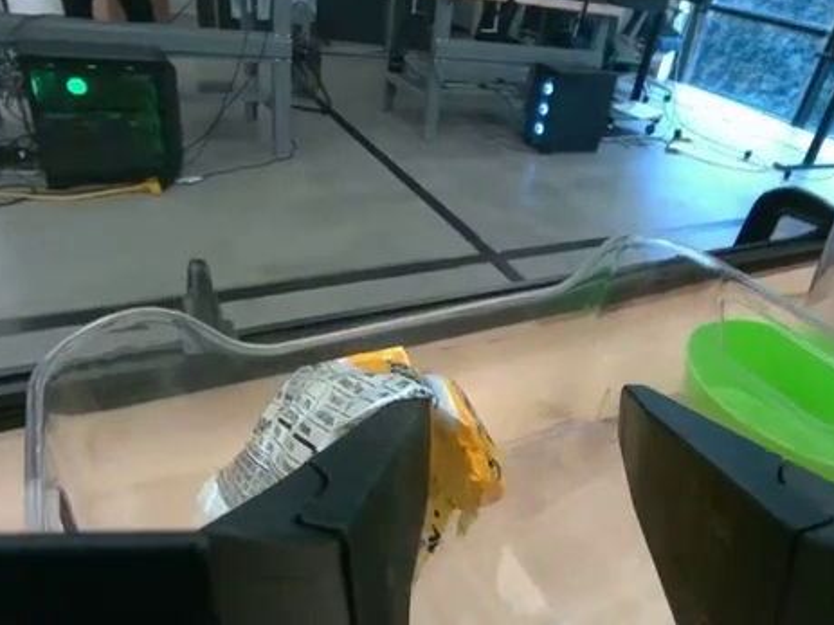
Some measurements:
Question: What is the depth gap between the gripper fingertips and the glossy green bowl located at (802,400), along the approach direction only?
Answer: 217 millimeters

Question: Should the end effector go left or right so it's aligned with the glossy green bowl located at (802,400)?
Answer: Right

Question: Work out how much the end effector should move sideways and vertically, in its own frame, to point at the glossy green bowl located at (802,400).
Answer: Right 185 millimeters / down 119 millimeters

